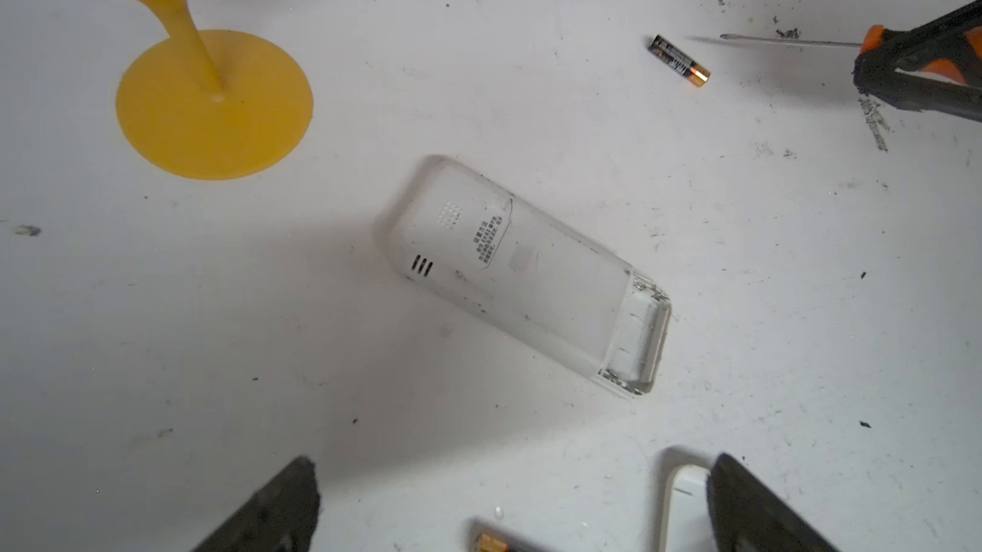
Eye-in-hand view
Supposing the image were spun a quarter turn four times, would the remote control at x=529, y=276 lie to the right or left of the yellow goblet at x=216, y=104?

right

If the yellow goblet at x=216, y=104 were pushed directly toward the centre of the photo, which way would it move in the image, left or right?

right

